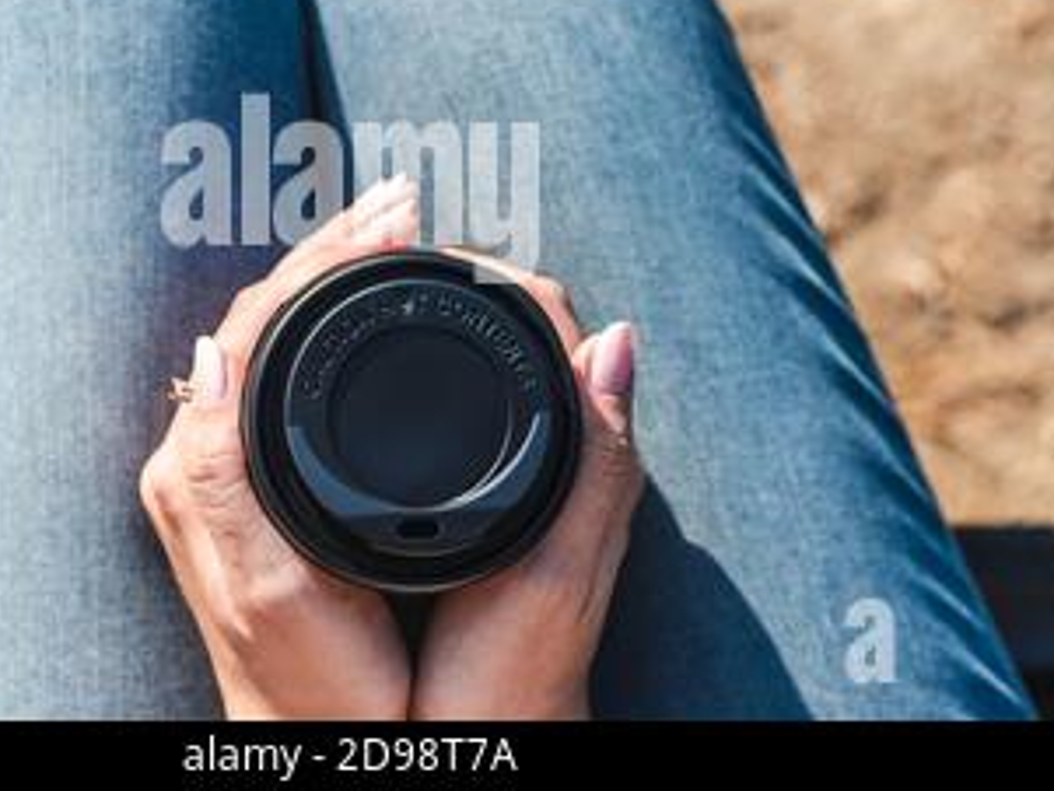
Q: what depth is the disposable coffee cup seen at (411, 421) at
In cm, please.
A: 75.8cm.
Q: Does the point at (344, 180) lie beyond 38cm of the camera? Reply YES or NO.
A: YES.
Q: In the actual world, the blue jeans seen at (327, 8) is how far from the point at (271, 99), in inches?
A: 1.8in.
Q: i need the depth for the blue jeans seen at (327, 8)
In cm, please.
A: 89.0cm.
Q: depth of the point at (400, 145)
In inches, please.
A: 33.9in.
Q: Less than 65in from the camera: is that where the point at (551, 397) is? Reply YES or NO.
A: YES.
